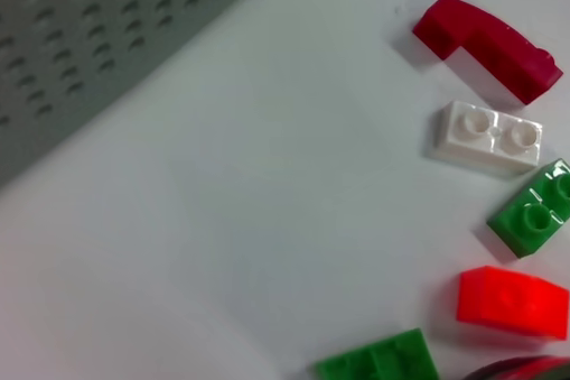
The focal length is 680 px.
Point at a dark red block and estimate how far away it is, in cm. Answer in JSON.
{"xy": [454, 24], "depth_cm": 23.0}
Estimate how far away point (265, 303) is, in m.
0.21
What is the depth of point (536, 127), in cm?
22.4
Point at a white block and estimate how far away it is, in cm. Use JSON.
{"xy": [482, 138], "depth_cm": 22.4}
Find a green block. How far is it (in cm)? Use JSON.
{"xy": [556, 194], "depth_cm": 22.2}
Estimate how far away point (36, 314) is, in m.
0.20
